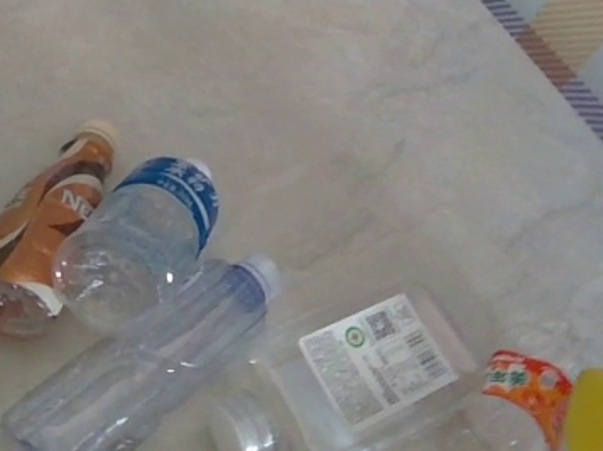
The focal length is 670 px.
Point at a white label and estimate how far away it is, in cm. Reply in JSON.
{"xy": [375, 360], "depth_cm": 39.0}
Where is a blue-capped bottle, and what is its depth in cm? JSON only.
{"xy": [124, 264], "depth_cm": 35.0}
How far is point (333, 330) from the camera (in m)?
0.39
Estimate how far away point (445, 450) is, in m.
0.42
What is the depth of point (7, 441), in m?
0.35
